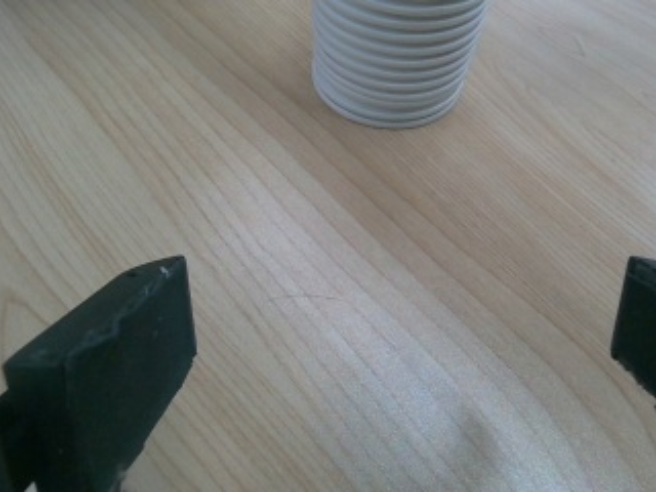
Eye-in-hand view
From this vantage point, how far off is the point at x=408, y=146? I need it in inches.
Approx. 7.6 inches.
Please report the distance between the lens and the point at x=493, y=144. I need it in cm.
Approx. 19.5 centimeters.
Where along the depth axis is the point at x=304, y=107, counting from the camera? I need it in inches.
Approx. 8.1 inches.
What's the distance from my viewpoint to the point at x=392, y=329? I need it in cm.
Approx. 14.8 centimeters.
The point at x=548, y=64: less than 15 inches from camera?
Yes.
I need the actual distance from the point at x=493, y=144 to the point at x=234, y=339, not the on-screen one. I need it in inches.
Approx. 5.4 inches.
